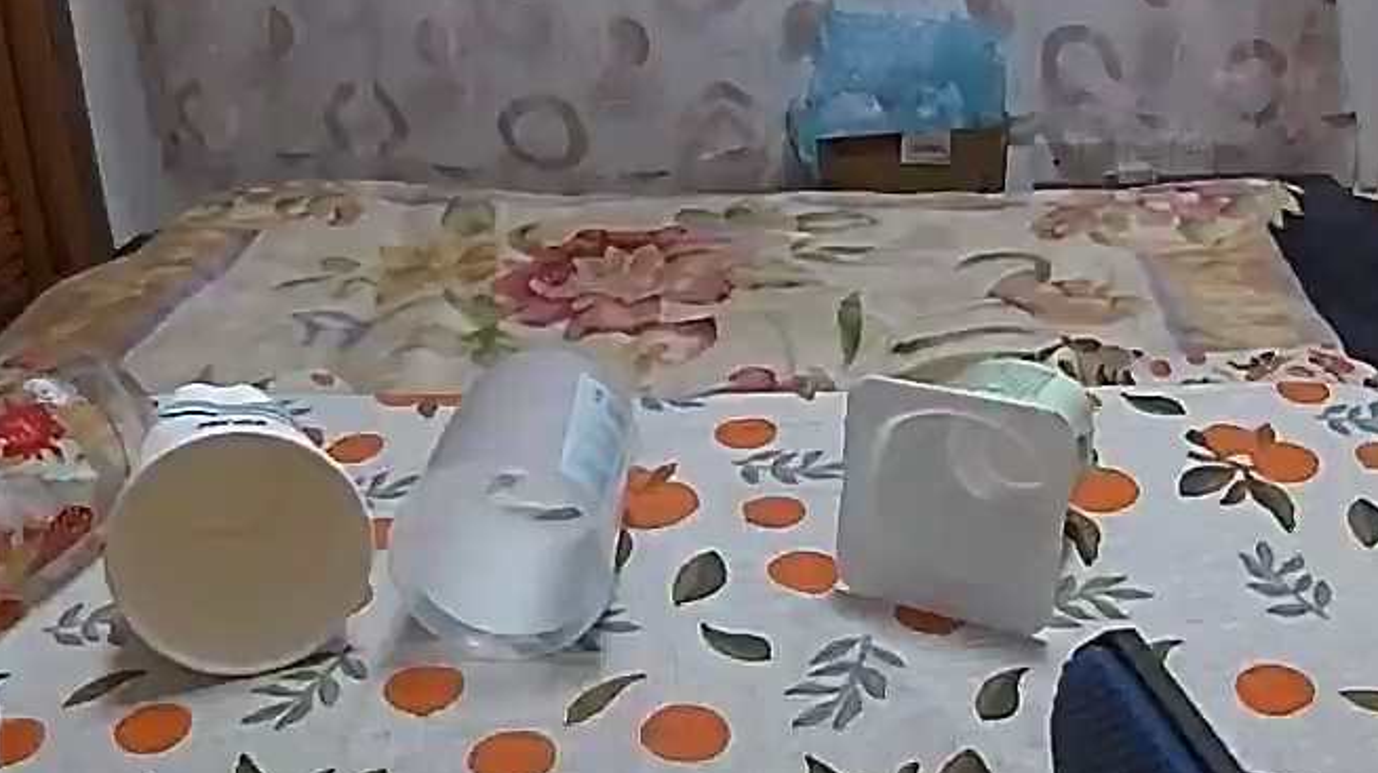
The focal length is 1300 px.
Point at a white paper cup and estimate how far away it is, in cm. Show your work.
Location: (241, 542)
Endpoints: (125, 489), (367, 589)
Size in the image = √((367 - 125)² + (589 - 489)²) = 262 px
True size ≈ 7.0 cm
Distance from the camera = focal length × true size / size in the image = 1300 × 7.0 / 262 = 34.7 cm
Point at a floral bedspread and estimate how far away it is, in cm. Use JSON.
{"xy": [371, 285], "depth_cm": 139.8}
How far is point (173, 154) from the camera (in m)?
2.504
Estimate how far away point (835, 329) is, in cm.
117.2
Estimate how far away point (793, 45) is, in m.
2.172
